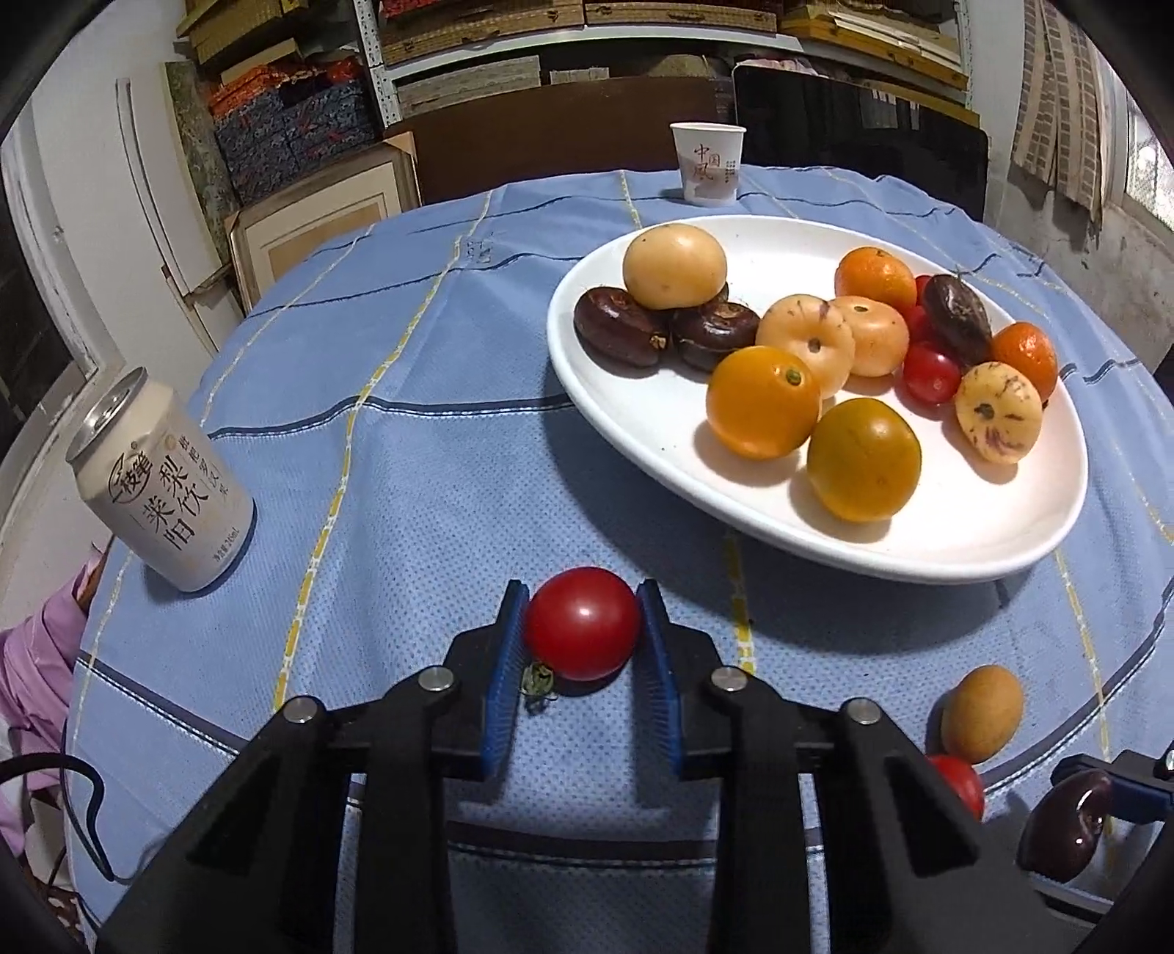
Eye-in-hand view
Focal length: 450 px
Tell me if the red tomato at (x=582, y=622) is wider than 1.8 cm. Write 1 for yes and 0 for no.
1
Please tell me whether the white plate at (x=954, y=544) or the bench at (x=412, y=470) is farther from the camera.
The bench is further away.
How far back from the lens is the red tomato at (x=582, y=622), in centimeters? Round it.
Roughly 10 cm from the viewpoint.
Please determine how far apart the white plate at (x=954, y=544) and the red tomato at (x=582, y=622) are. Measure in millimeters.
approx 126 mm
